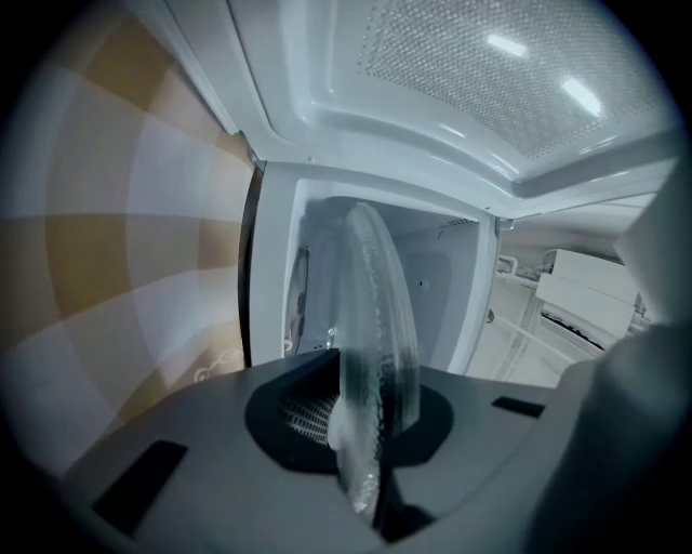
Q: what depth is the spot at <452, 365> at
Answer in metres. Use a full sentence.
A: From the lens, the spot at <452, 365> is about 0.148 metres away.
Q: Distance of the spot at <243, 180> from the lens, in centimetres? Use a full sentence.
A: Measured from the camera, the spot at <243, 180> is 9.2 centimetres away.
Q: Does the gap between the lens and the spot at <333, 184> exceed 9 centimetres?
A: Yes
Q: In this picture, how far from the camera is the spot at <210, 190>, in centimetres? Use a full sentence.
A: The camera sees the spot at <210, 190> at a depth of 6.7 centimetres.
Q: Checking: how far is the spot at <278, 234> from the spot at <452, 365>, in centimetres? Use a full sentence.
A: As the crow flies, the spot at <278, 234> to the spot at <452, 365> is 21.4 centimetres.
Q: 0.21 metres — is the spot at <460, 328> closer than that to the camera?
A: Yes
